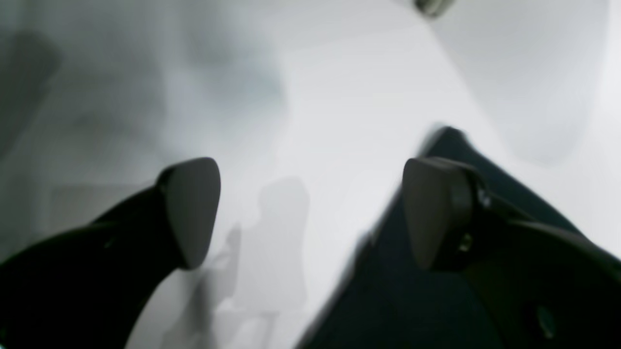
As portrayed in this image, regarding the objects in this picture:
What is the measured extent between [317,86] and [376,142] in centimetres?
7.2

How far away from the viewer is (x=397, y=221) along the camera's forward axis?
211mm

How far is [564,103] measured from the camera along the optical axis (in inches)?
10.15

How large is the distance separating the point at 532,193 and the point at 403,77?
153 mm

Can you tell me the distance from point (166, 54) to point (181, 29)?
28 millimetres

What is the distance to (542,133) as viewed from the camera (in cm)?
24.7

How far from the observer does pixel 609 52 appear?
0.918ft

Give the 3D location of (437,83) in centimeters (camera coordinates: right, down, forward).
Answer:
(11.4, -8.8, 24.7)

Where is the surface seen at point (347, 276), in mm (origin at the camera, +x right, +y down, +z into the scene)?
(24, 75, 199)

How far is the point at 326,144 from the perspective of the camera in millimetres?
221

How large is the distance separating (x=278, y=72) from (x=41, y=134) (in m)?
0.19

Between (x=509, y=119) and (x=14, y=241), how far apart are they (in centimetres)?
41.0

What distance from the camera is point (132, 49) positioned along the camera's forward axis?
218mm

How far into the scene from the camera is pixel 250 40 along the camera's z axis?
9.27 inches

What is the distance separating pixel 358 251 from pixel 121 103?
221 millimetres

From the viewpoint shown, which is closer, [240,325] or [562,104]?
[240,325]

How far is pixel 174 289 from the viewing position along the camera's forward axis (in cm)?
18.5

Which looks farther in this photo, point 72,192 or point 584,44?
point 584,44

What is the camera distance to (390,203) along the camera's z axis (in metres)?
0.21

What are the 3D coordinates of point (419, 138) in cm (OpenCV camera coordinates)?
(9.1, -3.4, 23.2)
